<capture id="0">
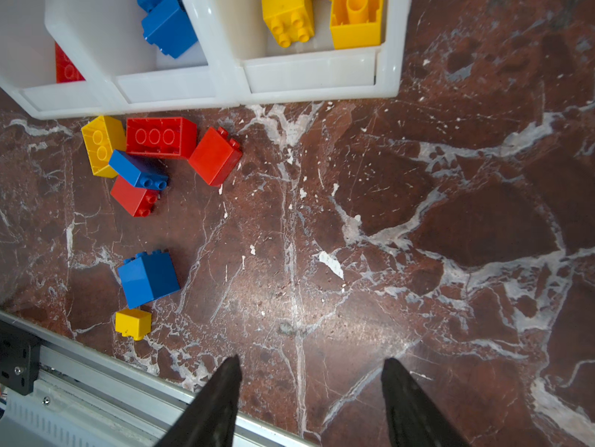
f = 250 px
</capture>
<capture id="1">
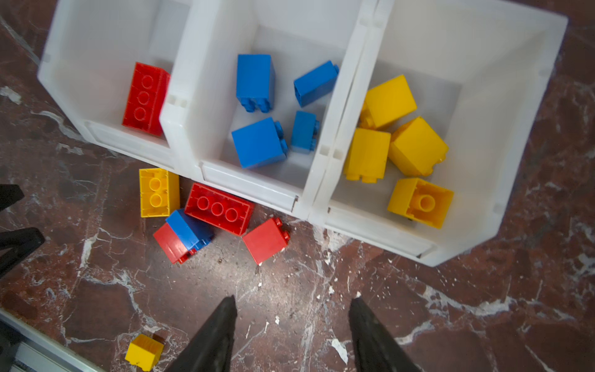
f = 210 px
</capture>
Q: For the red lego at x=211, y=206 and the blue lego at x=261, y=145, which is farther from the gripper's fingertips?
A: The red lego
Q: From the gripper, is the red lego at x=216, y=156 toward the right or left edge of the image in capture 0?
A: Left
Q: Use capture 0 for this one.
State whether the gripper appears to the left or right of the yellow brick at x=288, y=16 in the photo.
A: Right
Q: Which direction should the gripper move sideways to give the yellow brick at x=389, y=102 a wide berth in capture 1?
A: Left
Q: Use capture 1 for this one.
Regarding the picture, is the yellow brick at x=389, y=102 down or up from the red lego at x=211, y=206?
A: Up
